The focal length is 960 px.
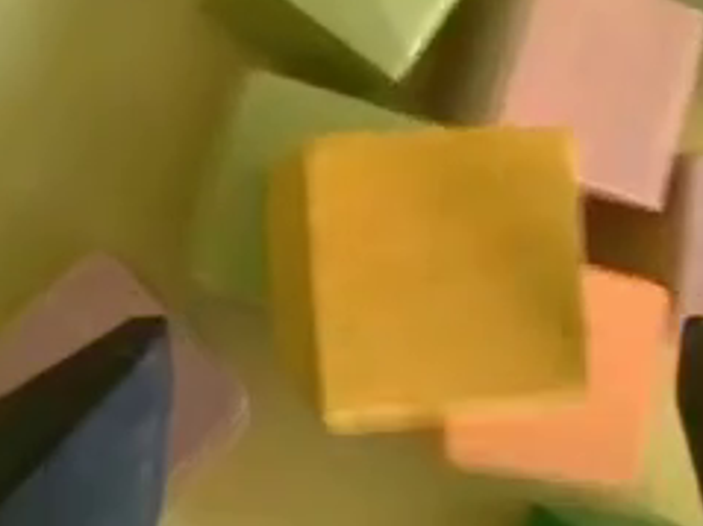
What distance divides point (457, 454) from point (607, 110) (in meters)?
0.053

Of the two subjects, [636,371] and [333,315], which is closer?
[333,315]

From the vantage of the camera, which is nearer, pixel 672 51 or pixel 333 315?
pixel 333 315

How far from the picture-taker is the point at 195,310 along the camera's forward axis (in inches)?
6.05

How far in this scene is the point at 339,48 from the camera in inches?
5.05

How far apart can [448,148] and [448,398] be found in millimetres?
27

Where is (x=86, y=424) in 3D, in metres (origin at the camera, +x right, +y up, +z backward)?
(-0.022, -0.013, -0.079)

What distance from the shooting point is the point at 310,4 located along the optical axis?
12.3 cm

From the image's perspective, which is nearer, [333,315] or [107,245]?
[333,315]

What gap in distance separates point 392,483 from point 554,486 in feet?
0.093

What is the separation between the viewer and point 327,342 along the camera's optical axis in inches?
3.95

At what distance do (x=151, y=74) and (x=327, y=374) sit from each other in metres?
0.072

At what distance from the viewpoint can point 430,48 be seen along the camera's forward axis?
6.11 inches

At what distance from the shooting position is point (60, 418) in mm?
79

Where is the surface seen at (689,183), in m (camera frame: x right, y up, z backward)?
(0.050, 0.012, -0.143)

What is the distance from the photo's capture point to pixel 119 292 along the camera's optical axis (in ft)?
0.399

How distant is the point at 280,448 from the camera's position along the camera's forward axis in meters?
0.160

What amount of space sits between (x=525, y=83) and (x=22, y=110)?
7.6 cm

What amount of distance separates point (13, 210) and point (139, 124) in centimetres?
2.4

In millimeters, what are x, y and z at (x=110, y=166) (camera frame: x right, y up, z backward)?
(-38, 15, -149)

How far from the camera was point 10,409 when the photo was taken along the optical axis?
8.0 cm
